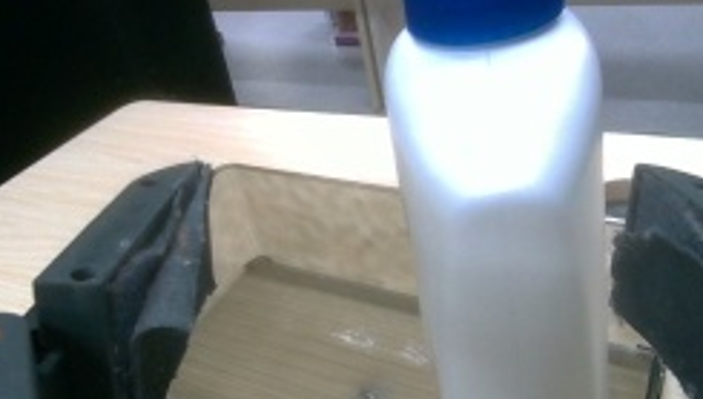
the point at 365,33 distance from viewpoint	173.6 cm
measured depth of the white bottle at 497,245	12.3 cm
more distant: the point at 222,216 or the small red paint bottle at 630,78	No small red paint bottle visible
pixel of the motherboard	Motherboard not found
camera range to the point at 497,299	13.2 cm
